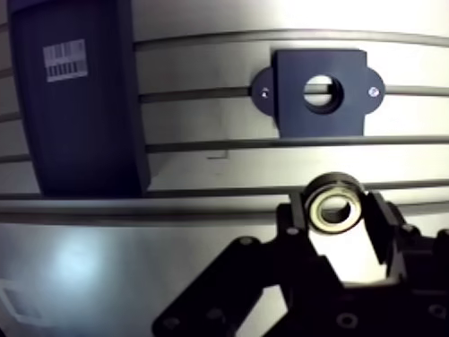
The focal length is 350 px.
Input: What would you say the width of the black block seen at (292, 108) is (inches)? Just the number.
Output: 2.9
Input: Tell me the actual length of the black block seen at (292, 108). [inches] Just the number.
Output: 4.7
Input: What's the camera's distance to the dark tray seen at (83, 116) (inches)? Just the number.
Output: 11.7
